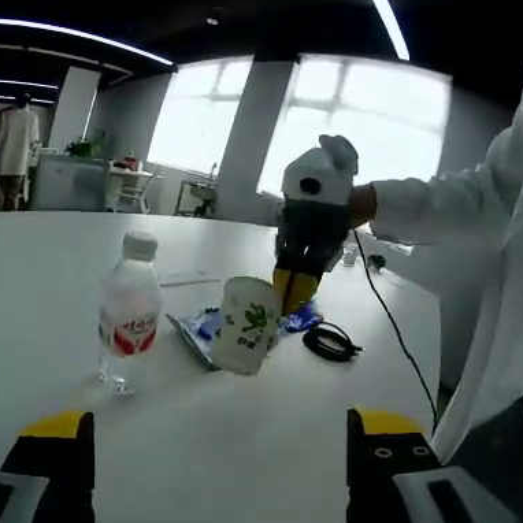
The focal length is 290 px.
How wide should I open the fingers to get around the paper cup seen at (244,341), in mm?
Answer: 52 mm
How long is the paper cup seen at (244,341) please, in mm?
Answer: 90 mm
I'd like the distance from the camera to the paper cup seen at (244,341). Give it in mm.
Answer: 258 mm
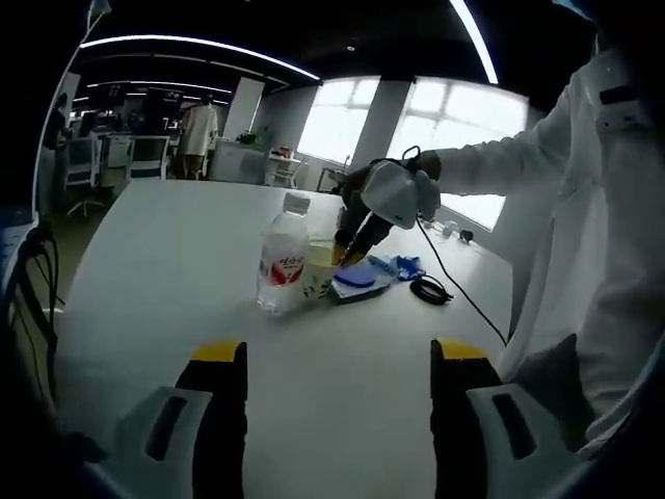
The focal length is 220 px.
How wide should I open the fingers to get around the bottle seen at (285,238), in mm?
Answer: 58 mm
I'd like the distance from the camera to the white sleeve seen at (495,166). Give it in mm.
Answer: 277 mm
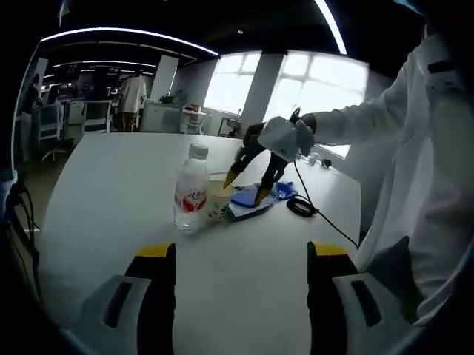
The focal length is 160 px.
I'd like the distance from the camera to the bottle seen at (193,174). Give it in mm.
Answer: 242 mm
